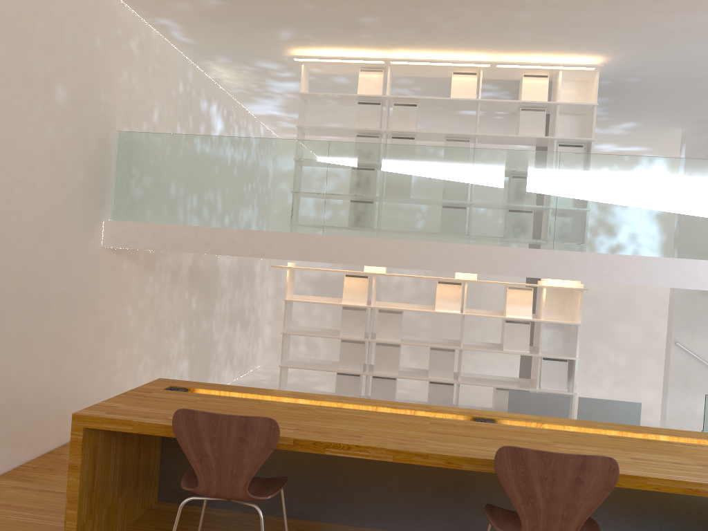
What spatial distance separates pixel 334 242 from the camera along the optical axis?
4.86 meters

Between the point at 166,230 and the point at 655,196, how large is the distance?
3.86m

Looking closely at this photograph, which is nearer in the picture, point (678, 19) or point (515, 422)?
point (515, 422)

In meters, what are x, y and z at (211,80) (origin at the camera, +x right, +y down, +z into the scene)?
(-1.68, -2.19, 7.25)

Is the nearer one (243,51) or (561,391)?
(561,391)

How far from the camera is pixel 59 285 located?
4.56 m

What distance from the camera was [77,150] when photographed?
466 cm

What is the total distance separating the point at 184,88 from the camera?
651 centimetres

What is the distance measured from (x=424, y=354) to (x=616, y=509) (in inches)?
288

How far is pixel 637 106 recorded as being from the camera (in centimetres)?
709

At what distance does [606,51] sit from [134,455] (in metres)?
5.05

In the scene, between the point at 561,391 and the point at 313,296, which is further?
the point at 313,296

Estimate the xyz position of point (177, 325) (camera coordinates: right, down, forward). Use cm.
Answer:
(-195, 67, 676)

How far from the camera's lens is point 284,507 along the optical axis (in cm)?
245

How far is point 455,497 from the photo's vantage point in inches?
113

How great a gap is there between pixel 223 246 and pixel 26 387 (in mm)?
1729

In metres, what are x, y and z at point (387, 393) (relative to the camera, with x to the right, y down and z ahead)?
(0.33, 1.26, 6.07)

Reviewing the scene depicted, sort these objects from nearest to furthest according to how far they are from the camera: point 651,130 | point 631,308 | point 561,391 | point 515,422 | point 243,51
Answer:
point 515,422
point 561,391
point 243,51
point 651,130
point 631,308

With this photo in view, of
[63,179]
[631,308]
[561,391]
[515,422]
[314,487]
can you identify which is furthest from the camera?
[631,308]

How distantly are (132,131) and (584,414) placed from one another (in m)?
4.31

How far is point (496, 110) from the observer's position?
6.16 meters

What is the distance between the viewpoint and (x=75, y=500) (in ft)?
7.61

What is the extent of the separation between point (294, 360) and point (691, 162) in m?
4.07
